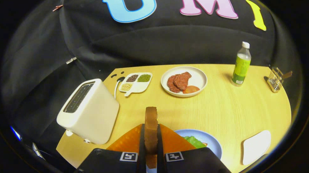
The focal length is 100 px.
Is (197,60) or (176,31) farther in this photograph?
(197,60)

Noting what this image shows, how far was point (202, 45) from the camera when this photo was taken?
49.2cm

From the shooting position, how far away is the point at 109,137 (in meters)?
0.267

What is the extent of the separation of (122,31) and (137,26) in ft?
0.337

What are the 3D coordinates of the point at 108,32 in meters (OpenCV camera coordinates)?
(-0.295, -0.400, 0.534)

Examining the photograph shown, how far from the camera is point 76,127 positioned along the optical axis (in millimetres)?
169

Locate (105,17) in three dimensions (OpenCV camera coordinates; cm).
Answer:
(-30.4, -49.8, 44.7)

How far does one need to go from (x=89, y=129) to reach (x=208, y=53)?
0.671 metres

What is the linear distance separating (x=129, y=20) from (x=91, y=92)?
0.497 m

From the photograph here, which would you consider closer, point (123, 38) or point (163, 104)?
point (163, 104)

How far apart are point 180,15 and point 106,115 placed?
0.599m

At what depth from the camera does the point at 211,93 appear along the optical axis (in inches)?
13.97

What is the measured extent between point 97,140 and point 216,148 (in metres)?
0.323

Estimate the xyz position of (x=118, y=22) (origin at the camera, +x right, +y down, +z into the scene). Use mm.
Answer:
(-211, -439, 473)

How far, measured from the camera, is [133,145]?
85 millimetres

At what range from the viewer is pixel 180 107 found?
0.340 m

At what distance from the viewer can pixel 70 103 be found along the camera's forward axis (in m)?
0.224

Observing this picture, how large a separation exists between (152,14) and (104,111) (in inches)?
21.87

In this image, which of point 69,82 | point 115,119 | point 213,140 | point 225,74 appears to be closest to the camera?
point 213,140

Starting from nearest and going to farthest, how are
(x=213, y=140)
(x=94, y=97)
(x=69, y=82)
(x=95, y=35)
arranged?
(x=213, y=140) < (x=94, y=97) < (x=95, y=35) < (x=69, y=82)

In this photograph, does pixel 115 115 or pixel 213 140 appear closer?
pixel 213 140

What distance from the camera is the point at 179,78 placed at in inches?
16.53

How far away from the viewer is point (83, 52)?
66.6cm
